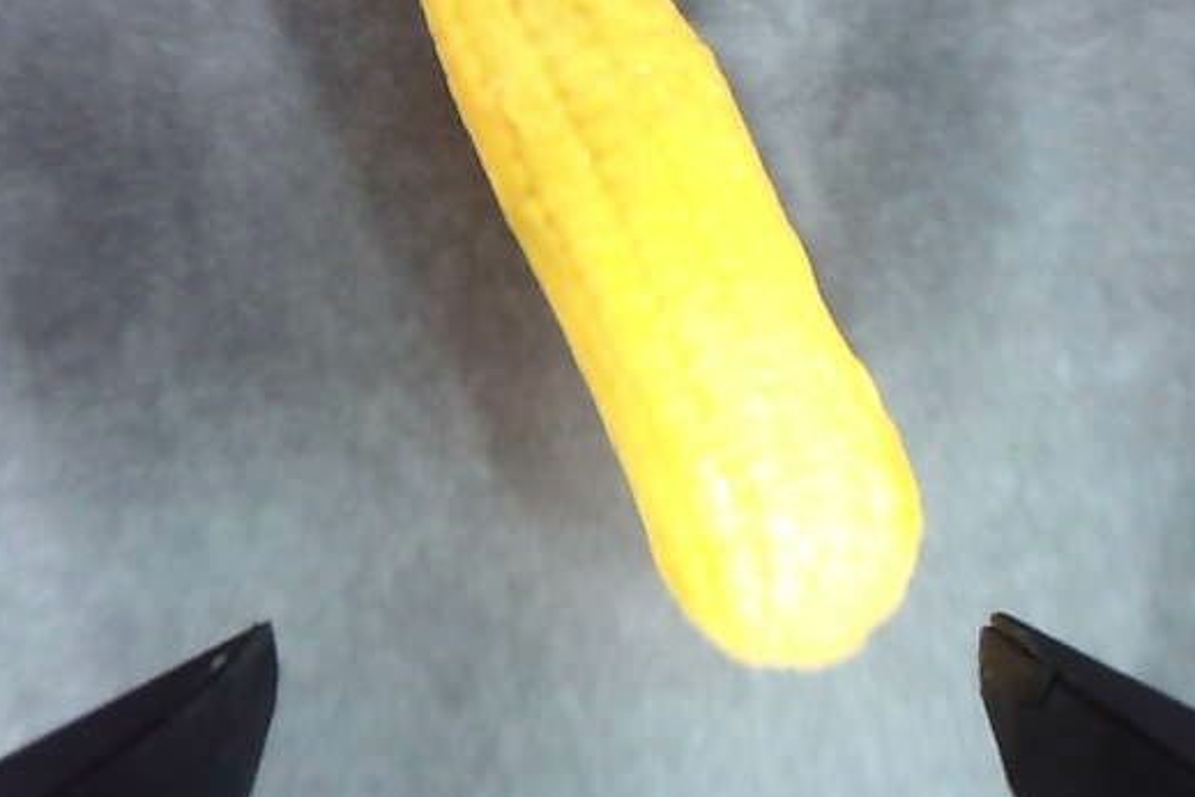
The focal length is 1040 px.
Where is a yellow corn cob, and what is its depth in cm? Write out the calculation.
Pixel: (673, 282)
Endpoints: (554, 309), (782, 209)
Apparent size = sqrt((782 - 554)^2 + (309 - 209)^2) = 249 px
Real size ≈ 3.9 cm
Depth = focal length * real size / apparent size = 1040 * 3.9 / 249 = 16.3 cm
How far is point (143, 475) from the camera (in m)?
0.189
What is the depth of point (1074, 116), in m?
0.205
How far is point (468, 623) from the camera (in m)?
0.202
